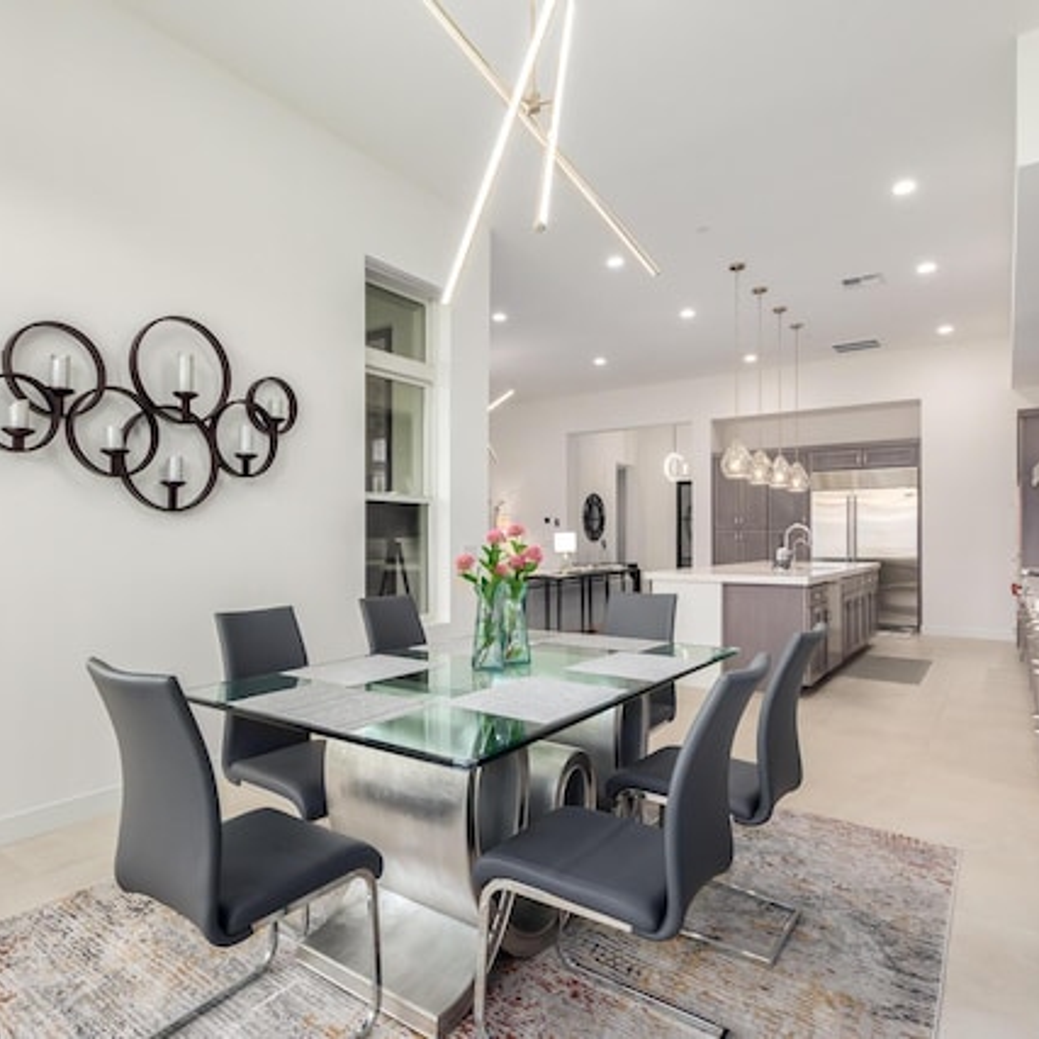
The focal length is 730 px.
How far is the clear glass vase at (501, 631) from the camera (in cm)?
252.1
